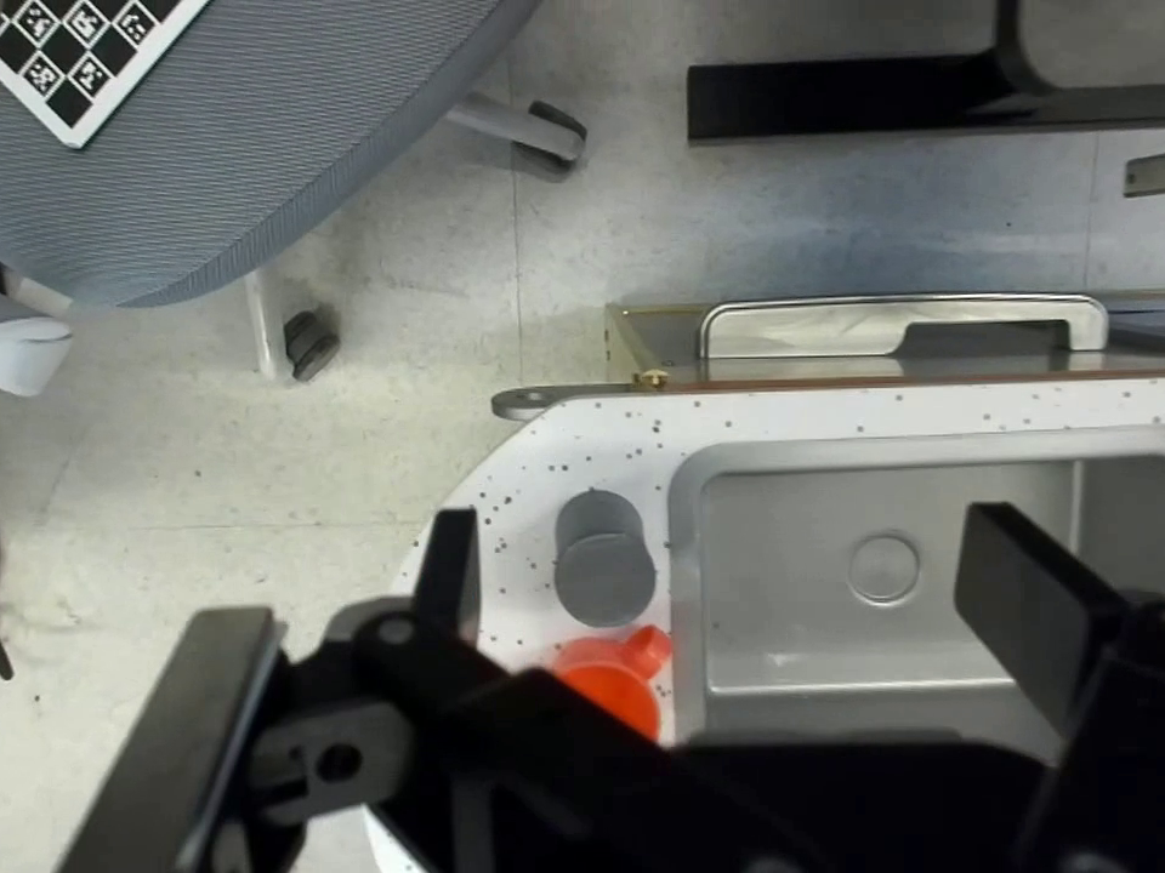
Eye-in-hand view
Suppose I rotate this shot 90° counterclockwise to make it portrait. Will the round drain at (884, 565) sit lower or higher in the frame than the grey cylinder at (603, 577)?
higher
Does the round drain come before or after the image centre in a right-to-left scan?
before
